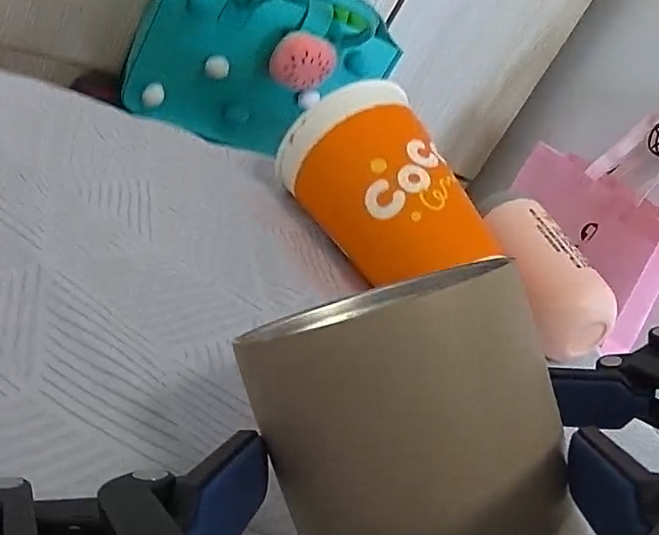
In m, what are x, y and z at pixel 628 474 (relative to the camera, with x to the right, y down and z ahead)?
(0.055, 0.039, 0.111)

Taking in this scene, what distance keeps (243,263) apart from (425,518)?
204 millimetres

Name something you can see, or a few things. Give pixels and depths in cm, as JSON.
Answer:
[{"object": "pink gift bag", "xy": [608, 234], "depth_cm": 90.2}, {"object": "tan metal cup", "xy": [404, 421], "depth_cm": 13.0}]

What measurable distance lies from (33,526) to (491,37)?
3.686ft

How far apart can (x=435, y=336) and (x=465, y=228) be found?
202 millimetres

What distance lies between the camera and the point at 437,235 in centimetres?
32.0

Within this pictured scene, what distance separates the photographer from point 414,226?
1.061 feet

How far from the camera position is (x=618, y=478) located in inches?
4.40

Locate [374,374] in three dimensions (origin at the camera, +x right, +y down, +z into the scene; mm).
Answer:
(9, 21, 131)

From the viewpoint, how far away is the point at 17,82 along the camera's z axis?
13.37 inches

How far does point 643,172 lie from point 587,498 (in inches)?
35.53

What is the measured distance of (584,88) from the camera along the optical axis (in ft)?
3.621

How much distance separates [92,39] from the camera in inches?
32.76

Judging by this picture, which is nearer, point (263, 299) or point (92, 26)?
point (263, 299)

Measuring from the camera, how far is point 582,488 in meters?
0.131

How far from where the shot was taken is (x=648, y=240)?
82.4 cm

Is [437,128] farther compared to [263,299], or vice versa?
[437,128]
